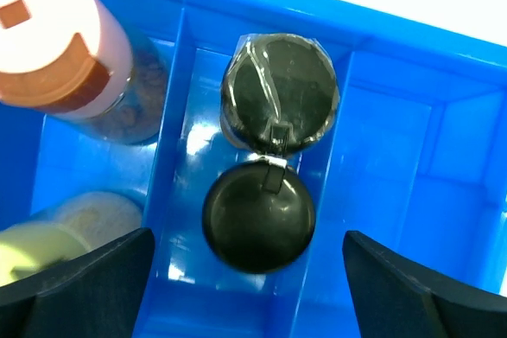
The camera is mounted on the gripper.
Projected onto the approach axis, the distance from the fingertips to the blue tray at pixel (472,158) comes to 5.1 cm.
From the fingertips, the distance to the pink-capped bottle at pixel (53,46) comes to 9.8 cm.
The lateral shift required before the jaws line up with the blue tray at pixel (472,158) is 12.0 cm right.
